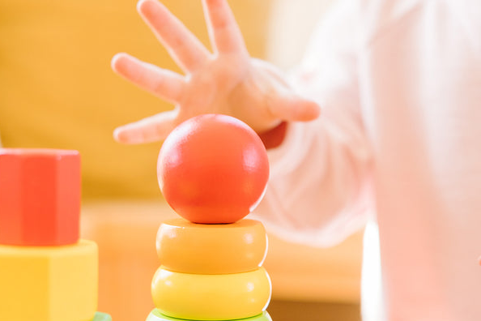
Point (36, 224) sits 51.5cm from the camera.
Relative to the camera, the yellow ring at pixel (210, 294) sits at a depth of 57.0cm.
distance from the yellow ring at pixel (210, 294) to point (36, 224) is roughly 9.2cm
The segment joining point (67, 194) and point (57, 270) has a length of 3.2cm.
